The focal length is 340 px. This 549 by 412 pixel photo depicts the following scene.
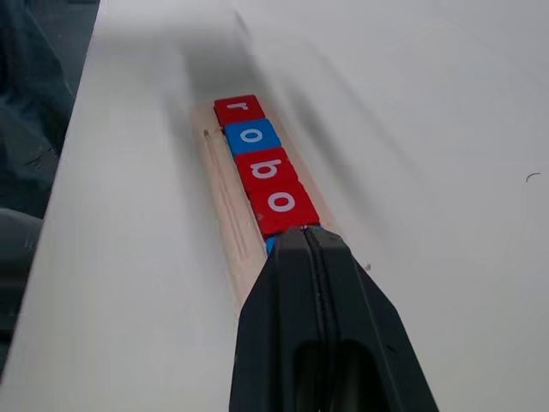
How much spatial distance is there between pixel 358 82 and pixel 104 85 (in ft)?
0.63

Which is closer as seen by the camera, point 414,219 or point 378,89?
point 414,219

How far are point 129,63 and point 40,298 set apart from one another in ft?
0.65

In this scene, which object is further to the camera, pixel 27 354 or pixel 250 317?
pixel 27 354

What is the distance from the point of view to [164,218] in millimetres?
177

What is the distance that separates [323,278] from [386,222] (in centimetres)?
11.8

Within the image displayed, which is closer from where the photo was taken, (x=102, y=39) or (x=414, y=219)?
(x=414, y=219)

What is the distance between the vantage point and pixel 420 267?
0.521ft

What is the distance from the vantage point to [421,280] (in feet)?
0.51

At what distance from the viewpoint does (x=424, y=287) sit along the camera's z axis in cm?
15.2

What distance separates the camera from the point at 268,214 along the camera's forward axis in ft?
0.50

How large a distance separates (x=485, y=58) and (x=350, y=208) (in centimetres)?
21.5

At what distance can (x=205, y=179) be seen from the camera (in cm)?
19.7

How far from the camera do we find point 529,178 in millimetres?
196

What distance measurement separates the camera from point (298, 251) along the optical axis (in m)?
0.07

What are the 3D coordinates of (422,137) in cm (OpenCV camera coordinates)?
(10.0, -4.5, 21.9)

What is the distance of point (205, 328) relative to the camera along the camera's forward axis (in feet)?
0.46

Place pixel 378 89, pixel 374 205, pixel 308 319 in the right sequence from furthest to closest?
pixel 378 89
pixel 374 205
pixel 308 319

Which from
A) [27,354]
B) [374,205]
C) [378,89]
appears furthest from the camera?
[378,89]

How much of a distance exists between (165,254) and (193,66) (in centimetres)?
17.1

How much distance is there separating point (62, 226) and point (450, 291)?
0.19 m

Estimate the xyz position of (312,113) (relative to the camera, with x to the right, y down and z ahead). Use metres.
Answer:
(0.030, -0.065, 0.234)

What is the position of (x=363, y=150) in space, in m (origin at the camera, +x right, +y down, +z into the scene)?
(0.059, -0.035, 0.211)
